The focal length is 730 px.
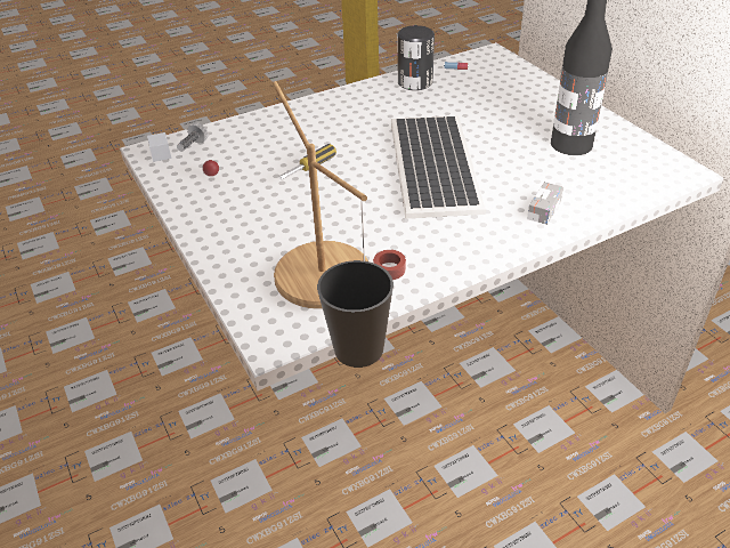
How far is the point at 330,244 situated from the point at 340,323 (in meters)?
0.297

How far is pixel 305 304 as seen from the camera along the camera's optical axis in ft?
3.330

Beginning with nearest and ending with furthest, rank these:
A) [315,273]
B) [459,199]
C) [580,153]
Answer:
[315,273], [459,199], [580,153]

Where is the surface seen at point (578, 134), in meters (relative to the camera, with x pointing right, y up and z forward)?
(0.374, 0.244, 1.265)

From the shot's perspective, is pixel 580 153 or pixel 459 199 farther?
pixel 580 153

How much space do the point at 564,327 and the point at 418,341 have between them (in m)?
0.393

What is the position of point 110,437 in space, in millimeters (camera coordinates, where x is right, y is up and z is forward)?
(-592, -380, 1712)

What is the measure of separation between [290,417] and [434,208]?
2.558 feet

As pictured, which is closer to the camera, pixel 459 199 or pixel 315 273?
pixel 315 273

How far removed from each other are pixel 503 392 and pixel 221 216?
89.8 centimetres

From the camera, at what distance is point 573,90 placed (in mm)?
1218

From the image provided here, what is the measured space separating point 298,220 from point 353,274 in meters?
0.324

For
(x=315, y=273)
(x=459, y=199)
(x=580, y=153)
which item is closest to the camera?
(x=315, y=273)

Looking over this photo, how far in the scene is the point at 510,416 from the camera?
171.6 cm

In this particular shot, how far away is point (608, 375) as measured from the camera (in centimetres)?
179.9

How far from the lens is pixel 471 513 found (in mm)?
1531

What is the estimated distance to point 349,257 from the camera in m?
1.080

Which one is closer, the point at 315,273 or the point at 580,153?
the point at 315,273

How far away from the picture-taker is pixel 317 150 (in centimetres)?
128.7

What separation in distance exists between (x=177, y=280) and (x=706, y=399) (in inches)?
56.88

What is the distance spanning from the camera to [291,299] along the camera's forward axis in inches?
40.25

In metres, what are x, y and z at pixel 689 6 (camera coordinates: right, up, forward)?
(0.569, 0.469, 1.264)

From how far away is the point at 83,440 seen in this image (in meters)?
1.710
